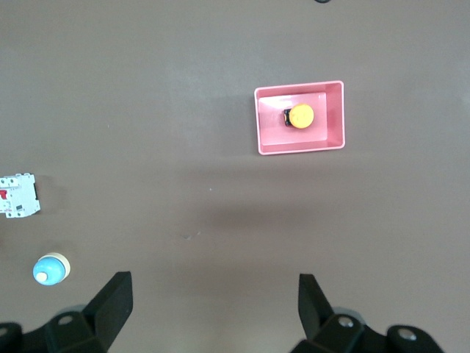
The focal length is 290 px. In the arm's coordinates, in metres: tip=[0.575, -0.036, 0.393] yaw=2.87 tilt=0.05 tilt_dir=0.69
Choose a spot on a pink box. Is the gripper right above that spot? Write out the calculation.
Pink box: pixel (333, 118)
Spot straight below the gripper: (234, 176)
Error right in the picture ≈ 0.180 m
Error up in the picture ≈ 0.108 m
Picture right, in the arm's axes = (cos(yaw), sin(yaw)) = (cos(2.87), sin(2.87)) = (-0.963, 0.268)
Picture up, in the arm's axes = (-sin(yaw), cos(yaw)) = (-0.268, -0.963)
Move = error right × picture right + error up × picture up = 0.180 × (-0.963, 0.268) + 0.108 × (-0.268, -0.963) = (-0.202, -0.056) m
Target = tip + move = (0.575, -0.036) + (-0.202, -0.056) = (0.373, -0.092) m
Distance to move = √((-0.202)² + (-0.056)²) = 0.210 m
Lined up (within 0.02 m)? 0.210 ≥ 0.02, so no
